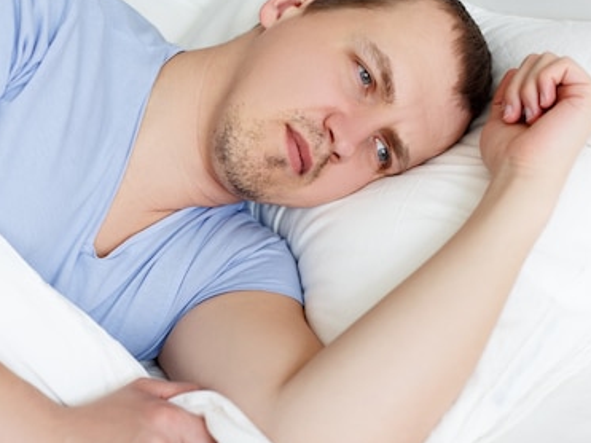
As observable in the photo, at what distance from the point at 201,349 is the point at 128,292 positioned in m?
0.12

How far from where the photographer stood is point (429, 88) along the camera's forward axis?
1303 millimetres

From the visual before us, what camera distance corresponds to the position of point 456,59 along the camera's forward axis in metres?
1.33

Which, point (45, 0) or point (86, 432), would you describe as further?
point (45, 0)

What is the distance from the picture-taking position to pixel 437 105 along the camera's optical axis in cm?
131

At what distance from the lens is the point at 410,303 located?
1.10m

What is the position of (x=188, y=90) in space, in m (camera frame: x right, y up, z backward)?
(-0.12, 0.15, -1.36)

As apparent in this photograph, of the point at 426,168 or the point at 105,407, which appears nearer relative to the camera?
the point at 105,407

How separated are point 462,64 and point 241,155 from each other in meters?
0.26

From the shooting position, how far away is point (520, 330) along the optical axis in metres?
1.15

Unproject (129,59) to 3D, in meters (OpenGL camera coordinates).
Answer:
(-0.18, 0.18, -1.36)

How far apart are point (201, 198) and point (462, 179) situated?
29 centimetres

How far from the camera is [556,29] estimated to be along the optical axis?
4.41 feet

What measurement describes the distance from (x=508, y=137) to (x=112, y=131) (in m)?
0.42

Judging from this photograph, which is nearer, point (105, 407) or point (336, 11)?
point (105, 407)

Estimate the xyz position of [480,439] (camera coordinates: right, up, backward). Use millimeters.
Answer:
(167, -197, -1134)

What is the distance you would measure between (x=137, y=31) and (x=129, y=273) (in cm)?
29

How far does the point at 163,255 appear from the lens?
52.4 inches

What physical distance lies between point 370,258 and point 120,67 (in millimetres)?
356

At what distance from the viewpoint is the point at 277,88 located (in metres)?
1.26

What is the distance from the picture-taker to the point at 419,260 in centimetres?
120
